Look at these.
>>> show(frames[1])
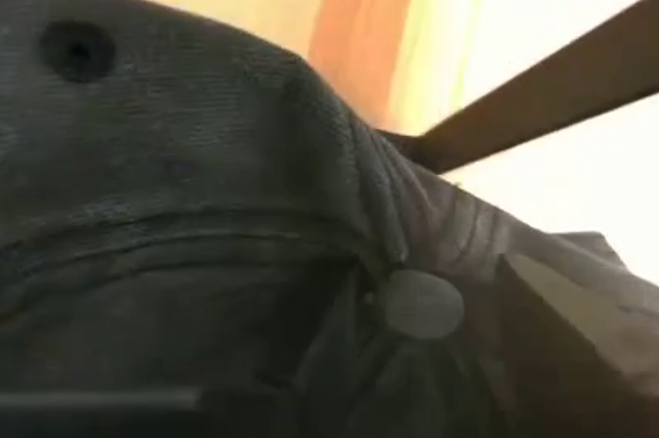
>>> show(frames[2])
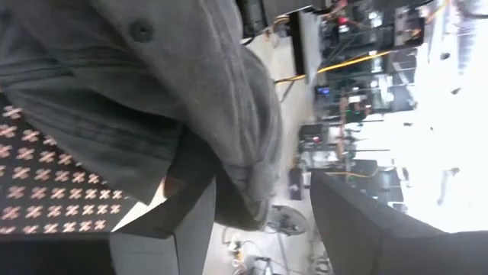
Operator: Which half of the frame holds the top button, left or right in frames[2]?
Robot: Left
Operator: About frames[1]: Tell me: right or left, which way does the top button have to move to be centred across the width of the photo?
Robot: Right
